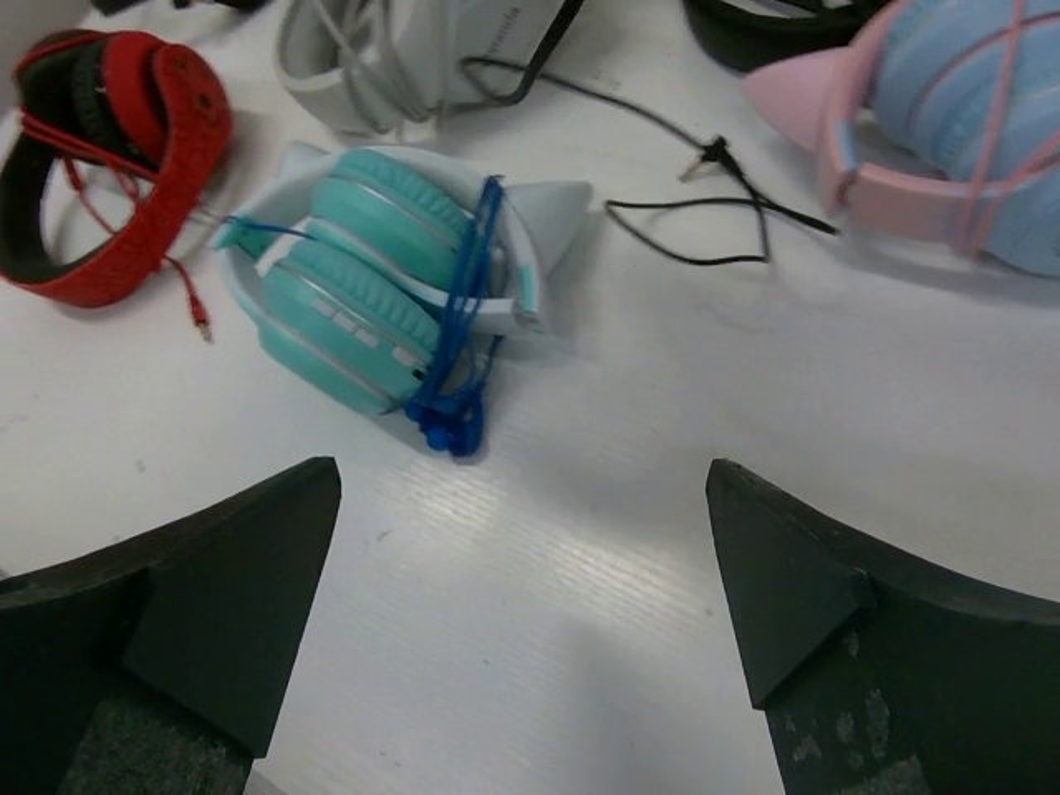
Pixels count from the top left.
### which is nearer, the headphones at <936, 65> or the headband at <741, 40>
headphones

